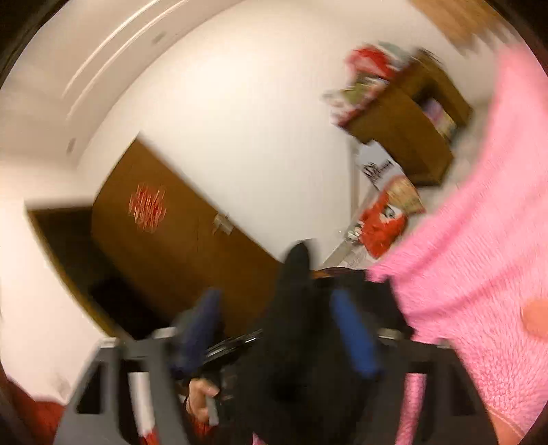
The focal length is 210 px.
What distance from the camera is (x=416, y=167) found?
1098 millimetres

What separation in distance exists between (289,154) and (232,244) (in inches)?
29.84

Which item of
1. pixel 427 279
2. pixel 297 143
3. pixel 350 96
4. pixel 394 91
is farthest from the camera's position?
pixel 297 143

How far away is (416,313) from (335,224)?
1395 millimetres

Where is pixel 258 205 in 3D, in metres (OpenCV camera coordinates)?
(-0.128, -0.215, 1.474)

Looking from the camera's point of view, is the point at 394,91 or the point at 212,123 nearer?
the point at 394,91

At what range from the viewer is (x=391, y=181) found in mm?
1312

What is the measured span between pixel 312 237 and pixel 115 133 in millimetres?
1908

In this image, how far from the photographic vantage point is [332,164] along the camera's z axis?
57.53 inches

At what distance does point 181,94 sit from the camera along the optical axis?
1.273 meters

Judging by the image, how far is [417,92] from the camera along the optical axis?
0.904 m

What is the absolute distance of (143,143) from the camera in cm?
127.6

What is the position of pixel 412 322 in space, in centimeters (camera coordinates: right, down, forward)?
(15.7, 9.9, 19.0)

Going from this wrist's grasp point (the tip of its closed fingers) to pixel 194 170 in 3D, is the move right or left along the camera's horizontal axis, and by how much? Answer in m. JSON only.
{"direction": "left", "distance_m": 0.596}

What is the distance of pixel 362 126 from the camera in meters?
1.201

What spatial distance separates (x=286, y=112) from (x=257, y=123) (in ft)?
0.751

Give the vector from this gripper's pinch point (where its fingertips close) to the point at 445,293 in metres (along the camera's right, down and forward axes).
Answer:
(0.193, 0.030, 0.047)

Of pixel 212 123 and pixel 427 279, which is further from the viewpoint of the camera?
pixel 212 123

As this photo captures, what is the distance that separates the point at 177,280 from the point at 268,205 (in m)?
0.881

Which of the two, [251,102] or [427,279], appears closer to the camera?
[427,279]

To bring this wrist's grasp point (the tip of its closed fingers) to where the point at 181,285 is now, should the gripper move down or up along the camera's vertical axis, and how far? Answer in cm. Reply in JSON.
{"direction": "down", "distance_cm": 34.1}

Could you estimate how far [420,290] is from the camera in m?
0.215

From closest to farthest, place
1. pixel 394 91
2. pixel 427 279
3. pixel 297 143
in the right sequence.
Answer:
pixel 427 279, pixel 394 91, pixel 297 143

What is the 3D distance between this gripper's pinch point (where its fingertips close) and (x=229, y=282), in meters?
1.424

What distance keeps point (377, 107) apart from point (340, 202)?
0.766 m

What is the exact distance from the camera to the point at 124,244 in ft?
4.483

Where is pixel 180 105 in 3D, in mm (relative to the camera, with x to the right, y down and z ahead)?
(-751, -1024, 1290)
